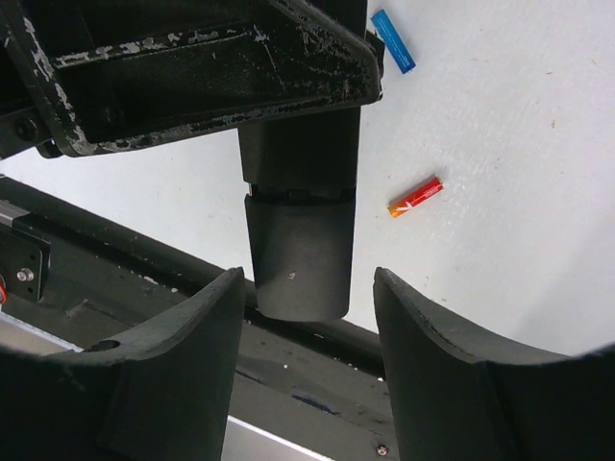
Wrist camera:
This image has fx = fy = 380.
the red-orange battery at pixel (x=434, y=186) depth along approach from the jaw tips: 0.118 m
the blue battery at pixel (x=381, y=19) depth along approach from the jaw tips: 0.182 m
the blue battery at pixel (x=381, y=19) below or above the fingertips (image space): above
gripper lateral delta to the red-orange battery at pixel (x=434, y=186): right 0.091 m
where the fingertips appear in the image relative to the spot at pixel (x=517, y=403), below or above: above
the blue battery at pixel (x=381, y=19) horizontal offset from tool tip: right 0.047 m
